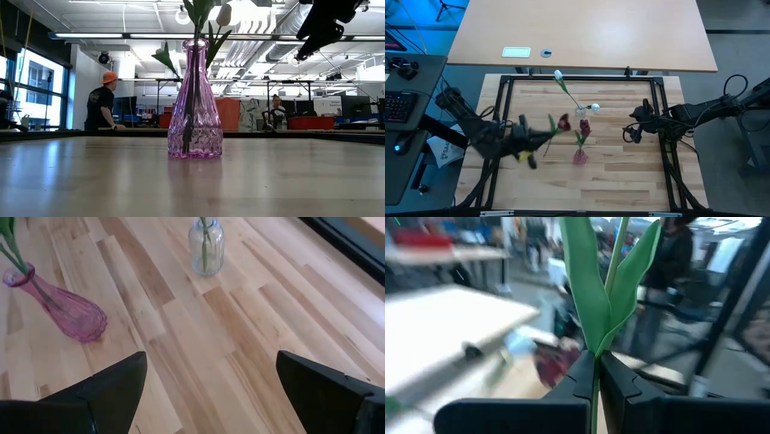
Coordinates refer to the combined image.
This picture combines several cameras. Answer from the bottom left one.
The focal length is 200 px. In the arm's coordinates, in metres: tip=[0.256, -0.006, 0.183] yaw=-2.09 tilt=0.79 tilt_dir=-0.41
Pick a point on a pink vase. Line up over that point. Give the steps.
Pink vase: at (66, 310)
Going straight down, the gripper lands at: (217, 394)
Gap right in the image: about -0.215 m
Gap up in the image: about 0.109 m
Image right, in the arm's axes = (cos(yaw), sin(yaw)) = (cos(-2.09), sin(-2.09)) = (-0.496, -0.868)
Image up, in the arm's axes = (-sin(yaw), cos(yaw)) = (0.868, -0.496)
Move = gap right * image right + gap up * image up = -0.215 * (-0.496, -0.868) + 0.109 * (0.868, -0.496) = (0.201, 0.133) m
Goal = tip + move = (0.256, -0.006) + (0.201, 0.133) = (0.457, 0.127) m
Distance to move = sqrt(0.201^2 + 0.133^2) = 0.241 m
Already lined up (within 0.02 m)? 0.241 >= 0.02, so no
